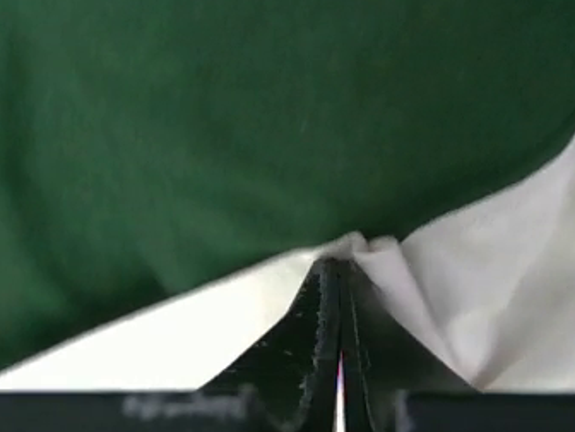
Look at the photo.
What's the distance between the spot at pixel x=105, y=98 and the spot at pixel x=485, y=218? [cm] The distance is about 9.0 centimetres.
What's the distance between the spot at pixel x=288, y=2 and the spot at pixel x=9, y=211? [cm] The distance is about 9.1 centimetres.
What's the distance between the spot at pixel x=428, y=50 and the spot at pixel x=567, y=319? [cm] The distance is about 6.3 centimetres.
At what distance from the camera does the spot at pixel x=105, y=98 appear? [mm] Its depth is about 158 millimetres.
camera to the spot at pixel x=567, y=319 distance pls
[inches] The spot at pixel x=567, y=319 sits about 5.4 inches away.
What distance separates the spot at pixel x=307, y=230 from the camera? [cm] The depth is 14.8 centimetres.
